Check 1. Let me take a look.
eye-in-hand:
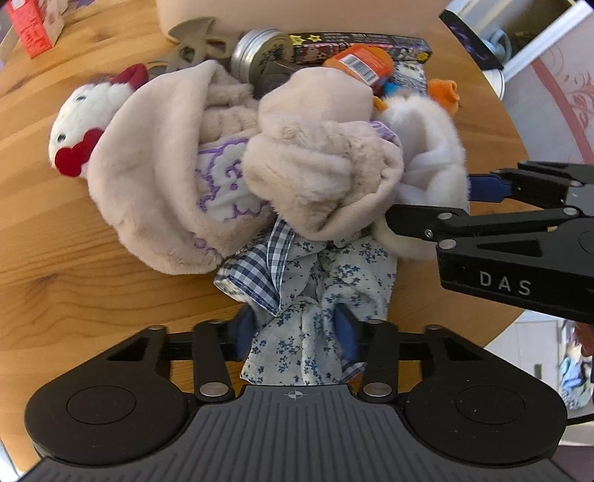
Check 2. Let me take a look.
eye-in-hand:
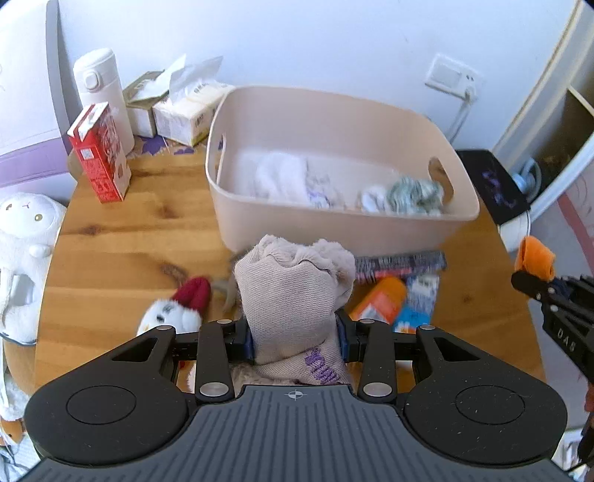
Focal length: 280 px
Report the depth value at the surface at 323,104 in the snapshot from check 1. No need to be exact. Approx. 108 millimeters
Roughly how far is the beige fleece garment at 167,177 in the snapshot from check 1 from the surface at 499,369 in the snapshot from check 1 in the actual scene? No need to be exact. Approx. 136 millimeters
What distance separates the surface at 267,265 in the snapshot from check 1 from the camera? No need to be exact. Approx. 123 millimeters
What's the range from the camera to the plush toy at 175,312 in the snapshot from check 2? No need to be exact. Approx. 238 millimeters
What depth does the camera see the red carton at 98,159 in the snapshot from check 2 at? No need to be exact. Approx. 259 millimeters
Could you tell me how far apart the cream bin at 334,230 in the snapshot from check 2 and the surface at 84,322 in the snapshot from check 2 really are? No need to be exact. Approx. 302 millimeters
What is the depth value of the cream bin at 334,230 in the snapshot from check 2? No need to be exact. Approx. 255 millimeters
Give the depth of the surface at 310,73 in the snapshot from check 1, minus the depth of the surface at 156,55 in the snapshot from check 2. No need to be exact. -289 millimeters
